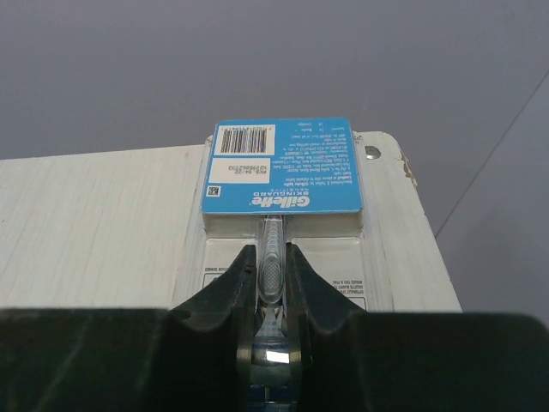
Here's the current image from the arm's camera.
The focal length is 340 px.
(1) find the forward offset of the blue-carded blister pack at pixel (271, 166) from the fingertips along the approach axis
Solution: about 53 millimetres
